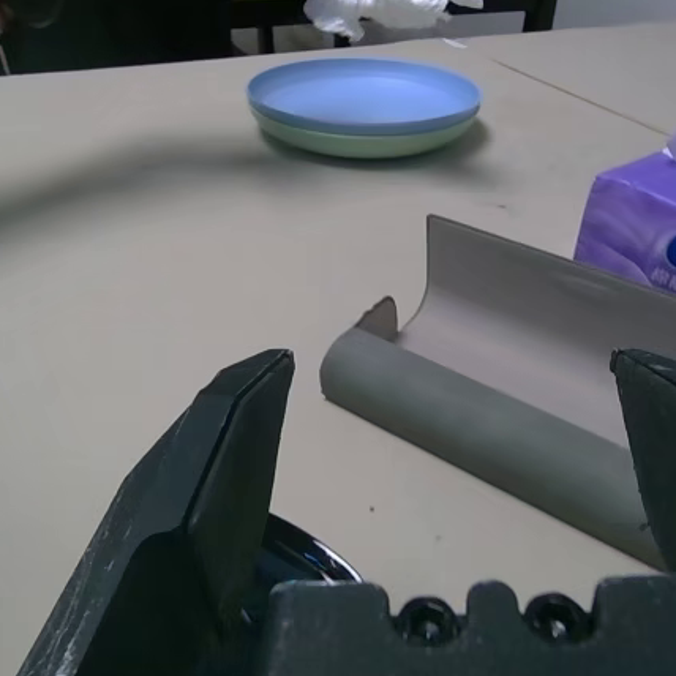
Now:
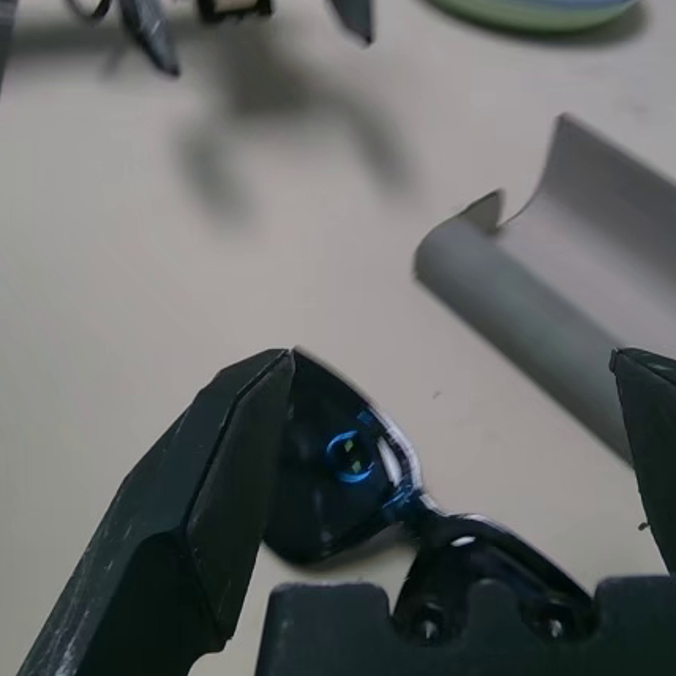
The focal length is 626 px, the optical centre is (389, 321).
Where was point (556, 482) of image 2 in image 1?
[518, 569]
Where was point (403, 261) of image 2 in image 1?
[311, 384]
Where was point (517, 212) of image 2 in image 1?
[413, 314]
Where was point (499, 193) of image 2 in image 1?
[390, 299]
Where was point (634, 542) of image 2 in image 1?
hidden
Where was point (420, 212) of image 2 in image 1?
[319, 334]
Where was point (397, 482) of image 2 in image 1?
hidden
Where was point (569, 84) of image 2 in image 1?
[433, 196]
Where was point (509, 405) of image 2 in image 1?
[449, 501]
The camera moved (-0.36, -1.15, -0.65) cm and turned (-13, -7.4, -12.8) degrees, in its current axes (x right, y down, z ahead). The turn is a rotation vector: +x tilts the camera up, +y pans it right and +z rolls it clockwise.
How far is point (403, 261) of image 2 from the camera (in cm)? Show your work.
In image 1: (311, 384)
Lens distortion: small
With the camera's turn undone = (311, 384) rotated by (13, 7.4, 12.8) degrees = (396, 233)
Shift in y = 233 - 261 = -28 px
Pixels from centre = 233 - 321 = -88 px
Depth = (focal length * move down - pixels from centre * move ahead) / shift = (626 * (-1.15) - (-88) * (-0.65)) / (-28) = (-719.9 - 57.2) / (-28) = -777.1 / (-28) = 27.8 cm
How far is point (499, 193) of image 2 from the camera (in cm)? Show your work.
In image 1: (390, 299)
Lens distortion: small
With the camera's turn undone = (390, 299) rotated by (13, 7.4, 12.8) degrees = (494, 163)
Shift in y = 163 - 193 = -30 px
Pixels from centre = 163 - 321 = -158 px
Depth = (focal length * move down - pixels from centre * move ahead) / shift = (626 * (-1.15) - (-158) * (-0.65)) / (-30) = (-719.9 - 102.7) / (-30) = -822.6 / (-30) = 27.4 cm
